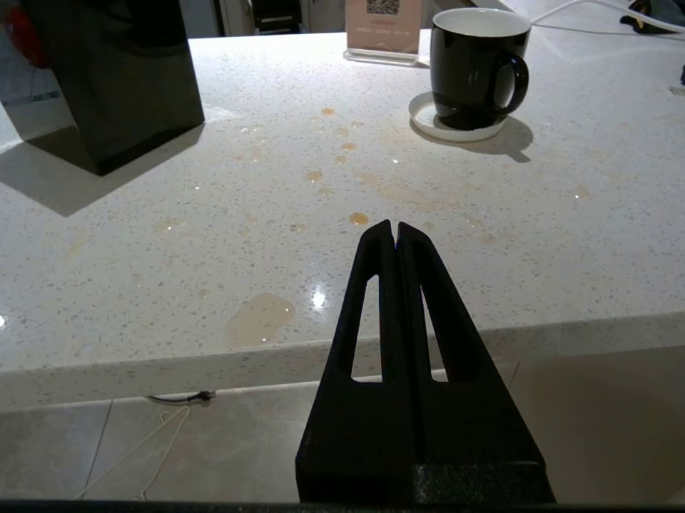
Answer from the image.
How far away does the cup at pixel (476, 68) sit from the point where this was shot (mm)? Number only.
433
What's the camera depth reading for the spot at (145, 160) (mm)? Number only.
453
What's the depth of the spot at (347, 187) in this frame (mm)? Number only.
411
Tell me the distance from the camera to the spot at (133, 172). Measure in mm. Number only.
437
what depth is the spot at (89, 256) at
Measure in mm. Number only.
350
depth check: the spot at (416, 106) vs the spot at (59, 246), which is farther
spot at (416, 106)
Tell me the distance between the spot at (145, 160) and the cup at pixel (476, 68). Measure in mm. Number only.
325
